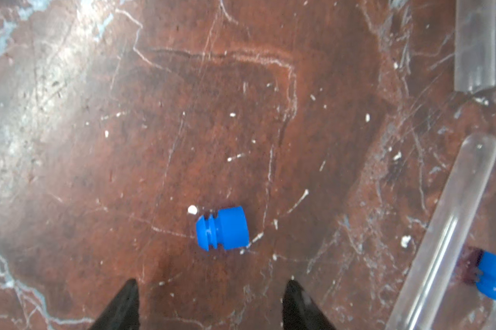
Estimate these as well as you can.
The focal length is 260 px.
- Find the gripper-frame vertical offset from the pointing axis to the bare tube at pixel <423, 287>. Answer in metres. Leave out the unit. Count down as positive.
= +0.031
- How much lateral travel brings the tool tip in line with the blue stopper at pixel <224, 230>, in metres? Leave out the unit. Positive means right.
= +0.006
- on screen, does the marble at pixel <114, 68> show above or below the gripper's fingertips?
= above
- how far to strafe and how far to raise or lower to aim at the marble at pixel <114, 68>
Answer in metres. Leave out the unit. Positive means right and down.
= (-0.042, -0.065)
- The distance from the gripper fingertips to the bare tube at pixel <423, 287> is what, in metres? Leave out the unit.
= 0.115
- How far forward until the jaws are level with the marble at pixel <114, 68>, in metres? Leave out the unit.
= 0.049
